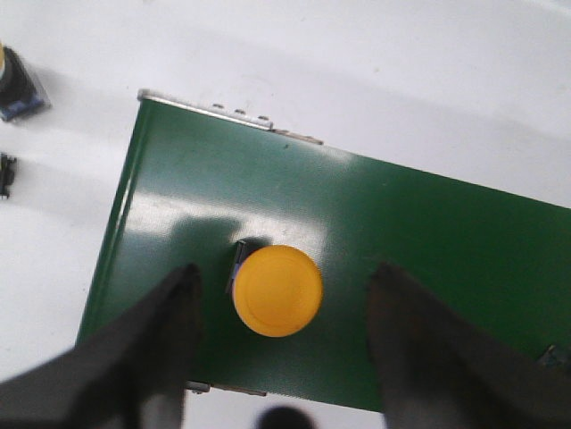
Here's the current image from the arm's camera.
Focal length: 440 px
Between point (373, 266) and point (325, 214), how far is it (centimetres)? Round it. 4 cm
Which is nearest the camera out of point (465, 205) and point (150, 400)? Point (150, 400)
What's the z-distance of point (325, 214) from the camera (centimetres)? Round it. 26 cm
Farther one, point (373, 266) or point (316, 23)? Point (316, 23)
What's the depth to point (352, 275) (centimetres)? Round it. 26 cm
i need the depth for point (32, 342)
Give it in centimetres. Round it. 30 cm
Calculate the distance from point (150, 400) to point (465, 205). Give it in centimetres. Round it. 24 cm
